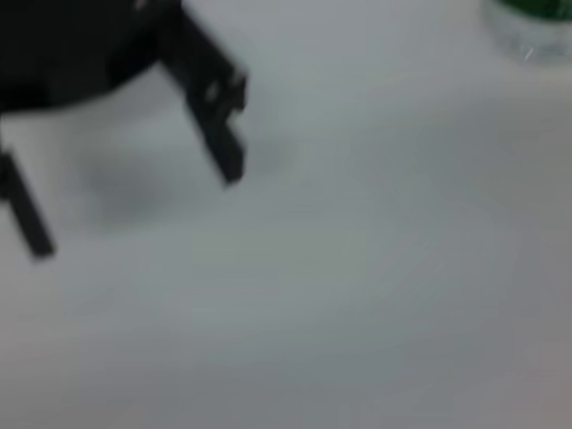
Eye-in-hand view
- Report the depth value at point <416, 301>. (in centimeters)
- Around 32.4 cm.
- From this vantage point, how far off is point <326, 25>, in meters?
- Around 0.412 m.
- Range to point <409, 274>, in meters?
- Around 0.331 m.
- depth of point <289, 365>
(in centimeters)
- Around 31.3 cm.
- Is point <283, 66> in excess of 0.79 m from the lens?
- No.
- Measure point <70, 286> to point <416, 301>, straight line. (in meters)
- Around 0.140 m.
